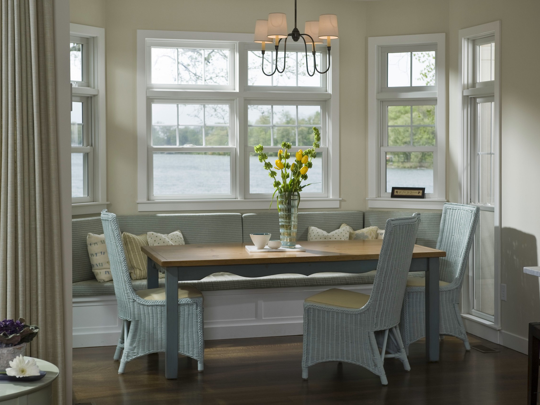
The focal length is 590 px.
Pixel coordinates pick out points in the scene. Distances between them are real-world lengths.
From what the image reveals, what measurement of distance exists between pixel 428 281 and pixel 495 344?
89cm

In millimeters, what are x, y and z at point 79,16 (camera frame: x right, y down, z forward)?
(-1505, -1464, 4701)

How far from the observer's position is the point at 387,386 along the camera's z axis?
3.48 metres

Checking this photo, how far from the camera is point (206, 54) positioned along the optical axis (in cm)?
520

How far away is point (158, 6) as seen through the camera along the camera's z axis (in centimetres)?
500

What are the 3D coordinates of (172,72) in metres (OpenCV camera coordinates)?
(-0.84, -1.12, 5.14)

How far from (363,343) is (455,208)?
1424 mm

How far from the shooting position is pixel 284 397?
10.9 feet

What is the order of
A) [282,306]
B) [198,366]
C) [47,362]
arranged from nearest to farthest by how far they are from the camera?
[47,362] → [198,366] → [282,306]

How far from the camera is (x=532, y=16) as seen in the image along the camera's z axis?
3.97m

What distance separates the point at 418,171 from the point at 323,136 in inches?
36.1

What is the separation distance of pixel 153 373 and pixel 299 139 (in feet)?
8.34

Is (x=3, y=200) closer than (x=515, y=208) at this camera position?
Yes

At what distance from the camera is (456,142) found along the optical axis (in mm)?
4933

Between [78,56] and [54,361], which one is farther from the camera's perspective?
[78,56]

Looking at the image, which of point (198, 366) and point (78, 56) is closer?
point (198, 366)

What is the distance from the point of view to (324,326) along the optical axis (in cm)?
360

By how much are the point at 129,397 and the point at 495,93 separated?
323 centimetres

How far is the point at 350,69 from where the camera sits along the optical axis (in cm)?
536

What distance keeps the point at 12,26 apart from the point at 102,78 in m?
2.19

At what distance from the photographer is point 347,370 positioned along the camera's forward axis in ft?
12.4

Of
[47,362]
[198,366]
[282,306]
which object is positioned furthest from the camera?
[282,306]

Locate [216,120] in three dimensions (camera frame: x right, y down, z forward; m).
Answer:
(-0.47, -0.72, 5.25)
